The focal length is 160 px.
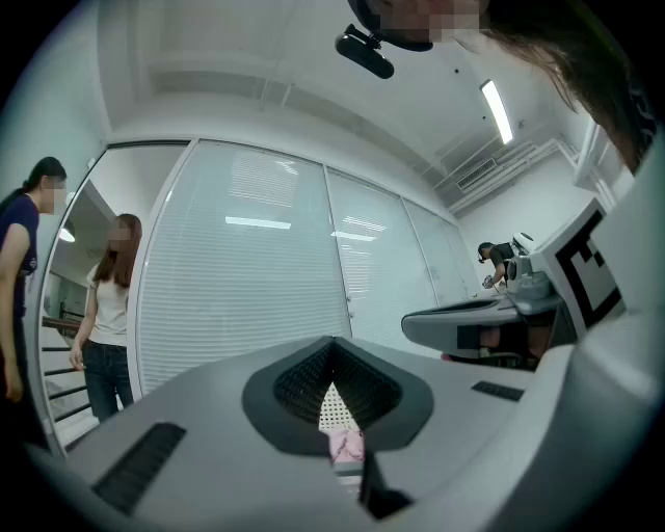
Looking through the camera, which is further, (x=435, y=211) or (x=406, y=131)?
(x=435, y=211)

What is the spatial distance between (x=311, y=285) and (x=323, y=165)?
3.653 ft

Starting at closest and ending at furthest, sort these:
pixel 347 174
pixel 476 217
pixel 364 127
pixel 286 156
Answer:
pixel 286 156 → pixel 347 174 → pixel 364 127 → pixel 476 217

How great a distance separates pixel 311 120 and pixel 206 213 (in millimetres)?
1897

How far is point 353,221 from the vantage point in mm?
1218

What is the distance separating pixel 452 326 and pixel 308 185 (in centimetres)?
124.9

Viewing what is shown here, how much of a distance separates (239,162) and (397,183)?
6.525 feet

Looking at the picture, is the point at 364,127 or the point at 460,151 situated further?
the point at 460,151

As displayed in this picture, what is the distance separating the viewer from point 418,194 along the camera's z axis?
7.506ft

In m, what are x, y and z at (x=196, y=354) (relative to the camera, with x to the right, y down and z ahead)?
(-0.577, 0.385, 0.486)

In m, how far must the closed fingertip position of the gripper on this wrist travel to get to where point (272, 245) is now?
0.811

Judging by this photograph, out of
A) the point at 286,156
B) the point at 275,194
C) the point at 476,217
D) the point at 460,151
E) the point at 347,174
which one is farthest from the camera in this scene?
the point at 476,217

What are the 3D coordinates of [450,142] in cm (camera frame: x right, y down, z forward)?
(216.6, -224.8, 204.1)

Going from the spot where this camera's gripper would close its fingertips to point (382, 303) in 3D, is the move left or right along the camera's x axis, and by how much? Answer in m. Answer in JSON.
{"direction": "right", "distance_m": 0.344}

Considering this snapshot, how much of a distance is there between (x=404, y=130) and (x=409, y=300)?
8.614 ft

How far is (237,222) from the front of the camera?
772 mm

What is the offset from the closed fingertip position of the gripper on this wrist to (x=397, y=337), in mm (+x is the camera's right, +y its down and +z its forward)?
(452, 465, 903)

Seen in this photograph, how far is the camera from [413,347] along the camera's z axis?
3.457ft

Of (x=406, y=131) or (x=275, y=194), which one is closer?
(x=275, y=194)

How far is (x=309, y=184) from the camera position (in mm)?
1132

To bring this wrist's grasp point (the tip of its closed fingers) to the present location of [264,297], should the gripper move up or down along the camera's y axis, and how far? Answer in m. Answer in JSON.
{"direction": "down", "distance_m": 0.108}

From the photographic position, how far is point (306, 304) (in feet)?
2.632

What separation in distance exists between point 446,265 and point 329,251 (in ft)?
5.948

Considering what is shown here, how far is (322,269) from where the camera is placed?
3.041 ft

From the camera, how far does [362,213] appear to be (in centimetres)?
131.5

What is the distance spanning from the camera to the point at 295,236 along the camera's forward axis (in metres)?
0.918

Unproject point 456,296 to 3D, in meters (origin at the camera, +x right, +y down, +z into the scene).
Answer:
(1.666, 0.433, 1.769)
